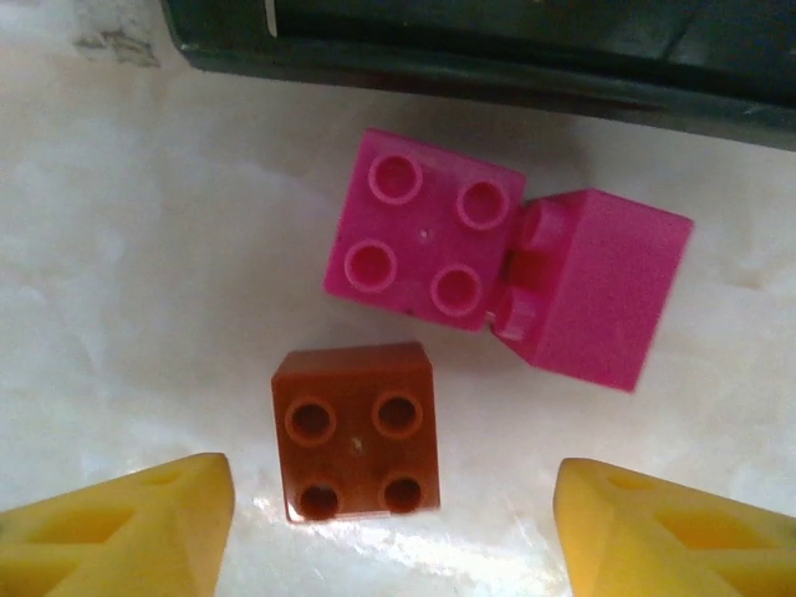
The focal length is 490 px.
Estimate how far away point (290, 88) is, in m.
0.105
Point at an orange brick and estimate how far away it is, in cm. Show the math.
Position in the image: (352, 407)
Opposite edges: (278, 438), (434, 426)
Span in pixels = √((434 - 278)² + (438 - 426)²) = 156 px
Actual span ≈ 3.0 cm
Distance = focal length · actual span / span in pixels = 490 · 3.0 / 156 = 9.4 cm
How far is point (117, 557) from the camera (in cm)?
5.8
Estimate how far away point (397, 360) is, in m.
0.099
